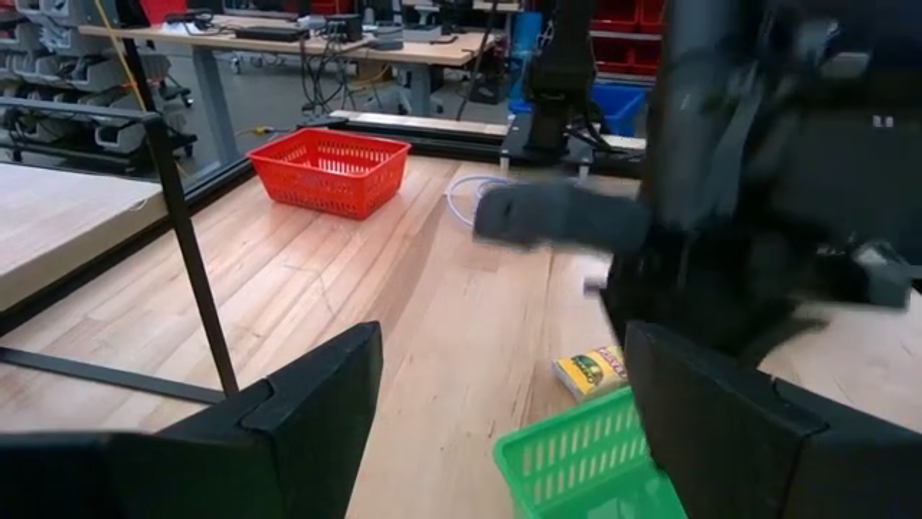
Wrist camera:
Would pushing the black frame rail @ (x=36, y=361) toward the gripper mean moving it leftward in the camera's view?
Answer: No
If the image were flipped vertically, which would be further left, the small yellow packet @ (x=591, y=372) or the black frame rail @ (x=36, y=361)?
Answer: The black frame rail
